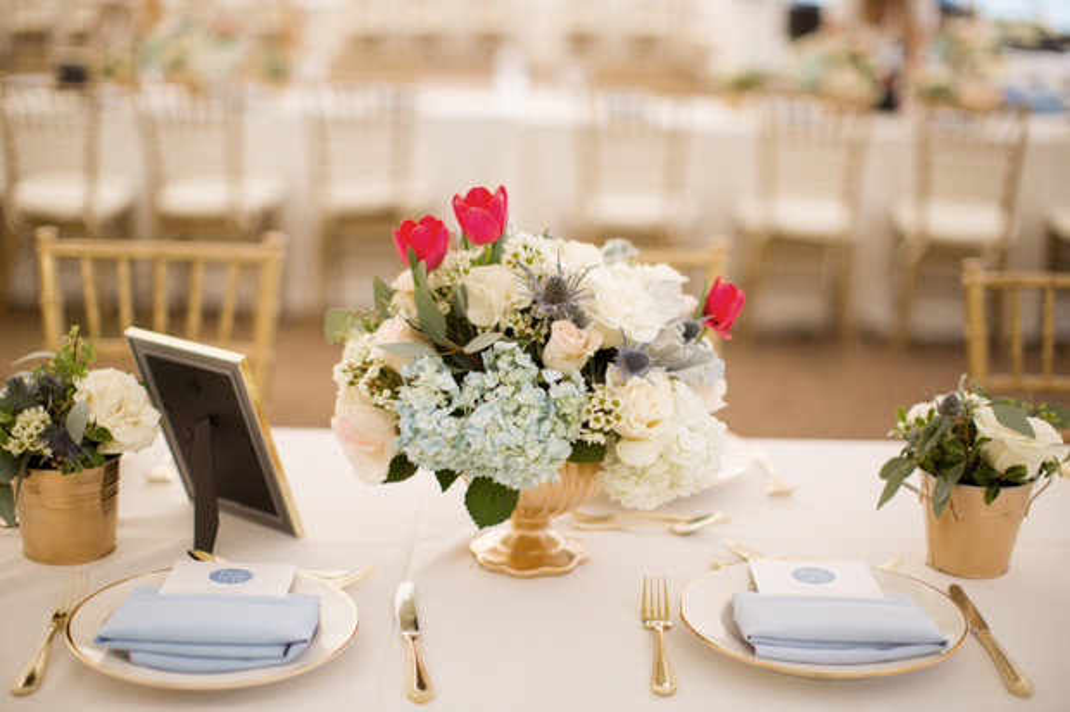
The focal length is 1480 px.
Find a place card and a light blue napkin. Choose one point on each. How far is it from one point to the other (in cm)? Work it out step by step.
Place card: at (230, 578), depth ≈ 144.6 cm
Light blue napkin: at (211, 630), depth ≈ 134.2 cm
Gap across the image ≈ 3.2 cm
Depth gap = 144.6 - 134.2 = 10.4 cm
Distance = √(gap across the image² + depth gap²) = √(3.2² + 10.4²) = 10.9 cm
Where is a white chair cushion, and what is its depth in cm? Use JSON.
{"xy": [214, 197], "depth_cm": 401.2}
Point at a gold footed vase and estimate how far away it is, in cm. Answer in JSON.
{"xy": [537, 530], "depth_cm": 156.9}
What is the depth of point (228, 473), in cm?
162.1
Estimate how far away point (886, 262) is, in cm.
440.7
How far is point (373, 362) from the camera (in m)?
1.434
